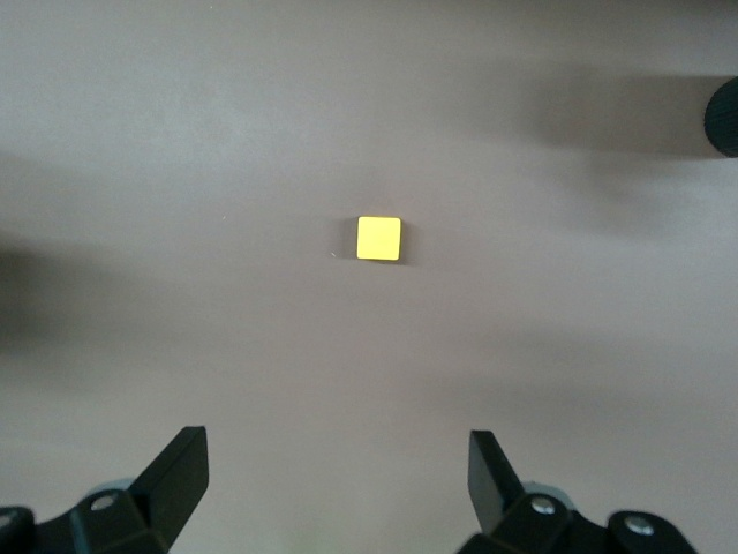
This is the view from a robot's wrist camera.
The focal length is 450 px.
In the wrist view, how should the gripper be shifted to sit in line with the yellow block at [378, 238], in centimeters? Number only. Count right and up as positive. (2.3, 6.4)
Distance the end effector must still advance to draw even with the yellow block at [378, 238], in centimeters? Number only. 38.2
